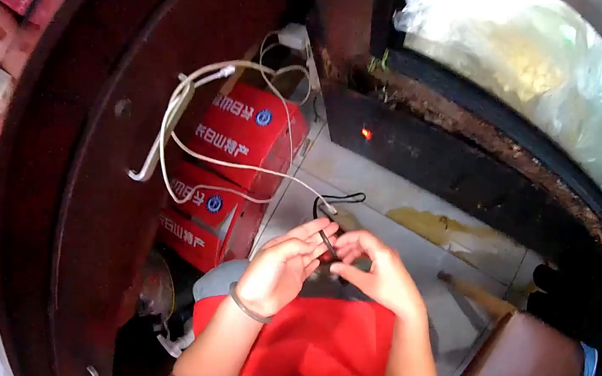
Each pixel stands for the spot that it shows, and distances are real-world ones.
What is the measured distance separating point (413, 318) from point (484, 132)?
291 millimetres

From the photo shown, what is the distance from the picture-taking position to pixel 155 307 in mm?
522

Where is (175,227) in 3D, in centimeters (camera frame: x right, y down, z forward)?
(-32.4, 9.8, 61.1)

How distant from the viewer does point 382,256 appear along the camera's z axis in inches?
11.89

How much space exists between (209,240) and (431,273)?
64.5cm

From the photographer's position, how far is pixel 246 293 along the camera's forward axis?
25.6 centimetres

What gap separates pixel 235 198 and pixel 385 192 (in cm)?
40.2

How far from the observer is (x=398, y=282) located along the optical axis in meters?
0.287

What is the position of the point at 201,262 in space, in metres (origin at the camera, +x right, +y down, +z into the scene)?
(-0.250, 0.181, 0.598)

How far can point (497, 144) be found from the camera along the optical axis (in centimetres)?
31.5

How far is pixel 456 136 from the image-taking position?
0.377 metres

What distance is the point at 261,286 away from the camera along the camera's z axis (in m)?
0.259

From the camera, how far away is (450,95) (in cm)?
31.0

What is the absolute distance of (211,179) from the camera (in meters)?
0.618

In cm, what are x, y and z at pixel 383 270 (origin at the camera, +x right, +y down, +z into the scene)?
(9.9, 10.0, 29.3)
